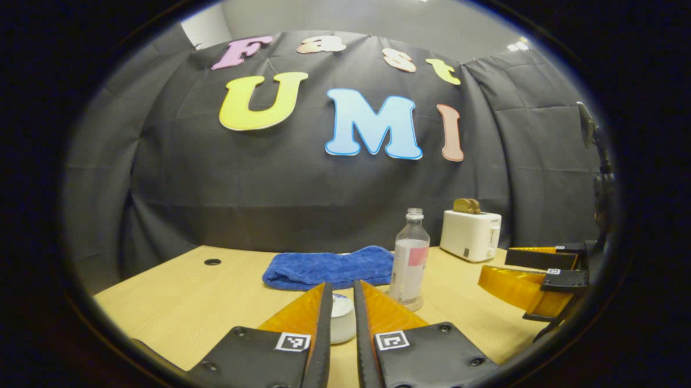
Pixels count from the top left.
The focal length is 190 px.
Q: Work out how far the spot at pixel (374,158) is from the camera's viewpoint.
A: It's 649 mm away.
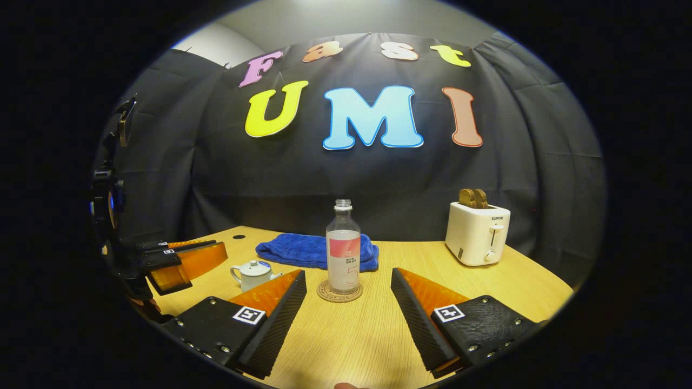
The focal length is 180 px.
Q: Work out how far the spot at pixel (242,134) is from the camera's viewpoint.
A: It's 668 mm away.
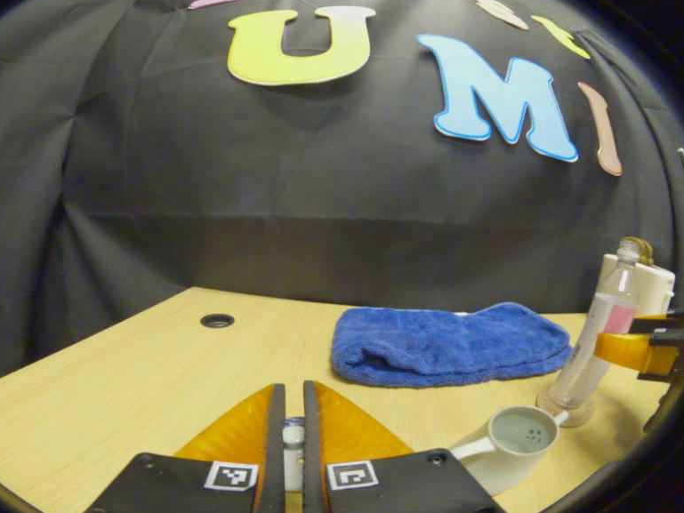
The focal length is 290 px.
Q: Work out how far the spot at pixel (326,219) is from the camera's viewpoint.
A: It's 550 mm away.
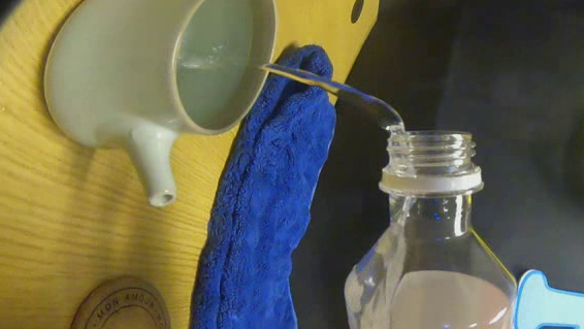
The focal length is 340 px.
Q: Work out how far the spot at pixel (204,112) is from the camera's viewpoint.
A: It's 124 mm away.
